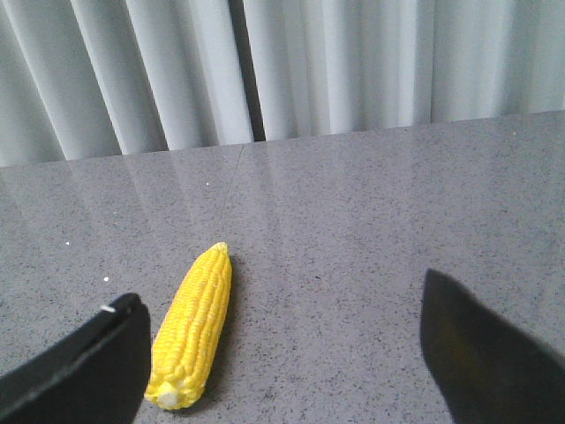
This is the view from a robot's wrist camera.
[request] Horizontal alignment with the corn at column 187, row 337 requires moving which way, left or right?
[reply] Relative to my fingers, the corn at column 187, row 337 is on my left.
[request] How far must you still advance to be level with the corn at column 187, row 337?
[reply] Only counting the approach direction, the corn at column 187, row 337 is forward of the fingertip plane by 0.174 m.
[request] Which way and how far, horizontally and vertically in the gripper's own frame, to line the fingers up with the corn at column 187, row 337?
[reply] In the gripper's own frame, pointing the fingers straight at the corn at column 187, row 337 calls for a shift of 0.074 m left and 0.140 m down.
